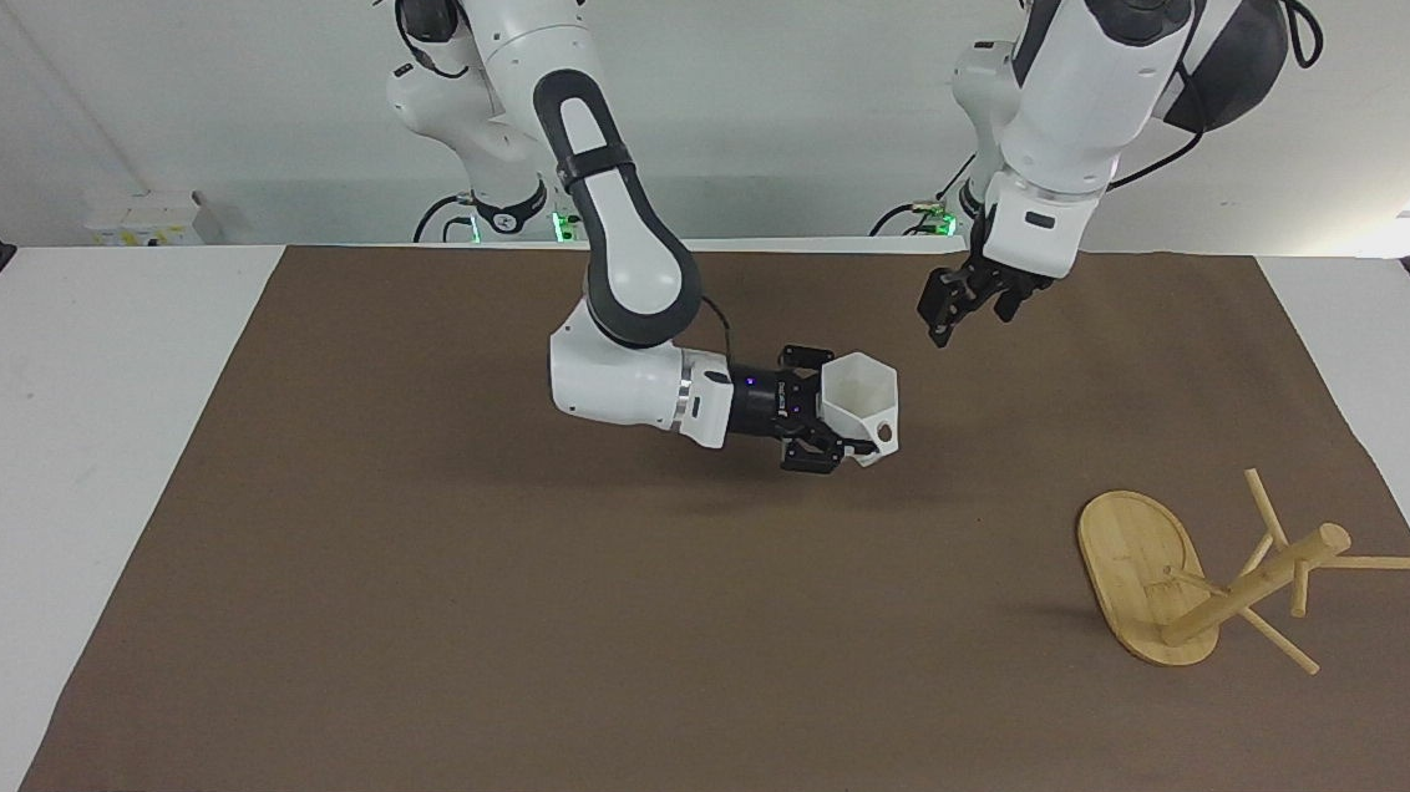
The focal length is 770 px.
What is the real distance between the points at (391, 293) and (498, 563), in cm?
50.4
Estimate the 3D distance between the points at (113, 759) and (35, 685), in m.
0.14
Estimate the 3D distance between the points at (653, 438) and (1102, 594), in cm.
58.8
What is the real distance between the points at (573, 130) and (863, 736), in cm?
67.4
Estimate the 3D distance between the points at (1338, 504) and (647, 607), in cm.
89.8
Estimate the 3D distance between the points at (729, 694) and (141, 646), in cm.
66.1
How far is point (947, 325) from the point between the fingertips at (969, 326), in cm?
6.7
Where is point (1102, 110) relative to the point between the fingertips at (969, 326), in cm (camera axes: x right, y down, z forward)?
1.1, -11.8, -26.2
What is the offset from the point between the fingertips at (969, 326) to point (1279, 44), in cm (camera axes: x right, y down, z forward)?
14.5, -17.3, -23.6
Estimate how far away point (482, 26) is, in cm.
72.5
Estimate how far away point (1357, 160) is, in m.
1.92
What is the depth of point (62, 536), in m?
0.93
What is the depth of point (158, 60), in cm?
158.9
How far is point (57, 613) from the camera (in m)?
0.88
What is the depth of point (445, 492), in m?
0.98
